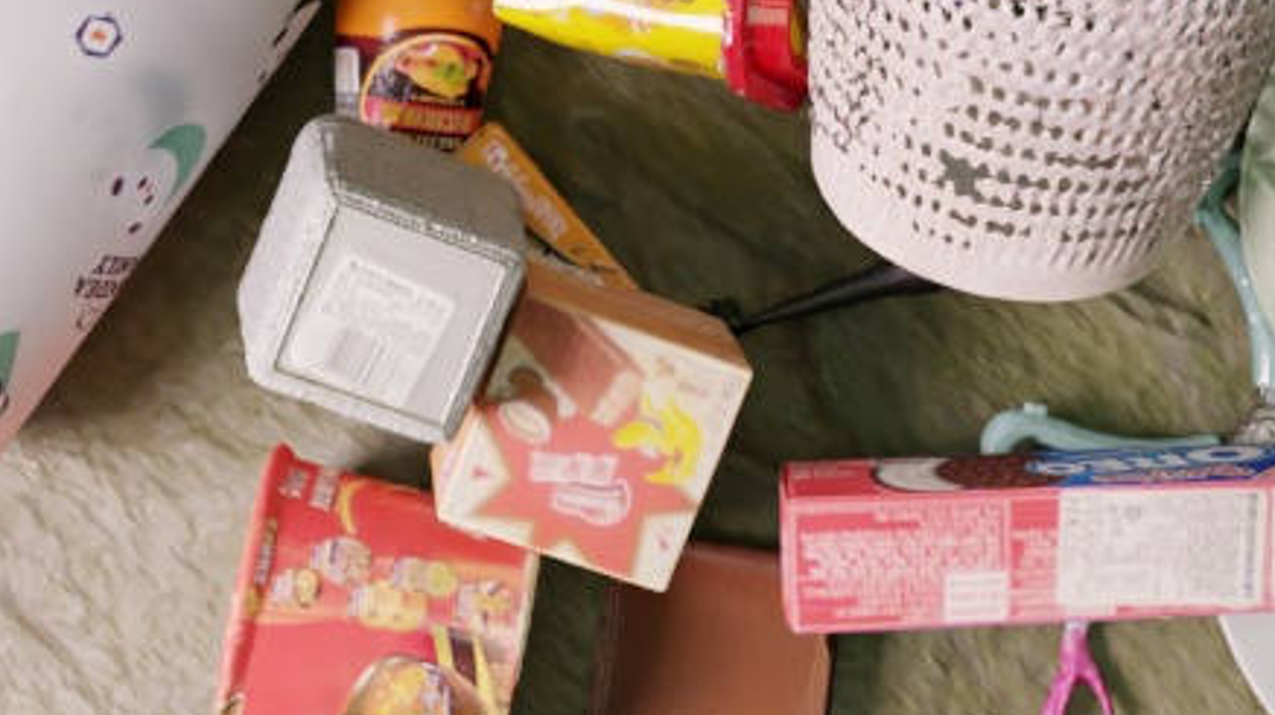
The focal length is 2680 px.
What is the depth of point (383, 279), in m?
0.935
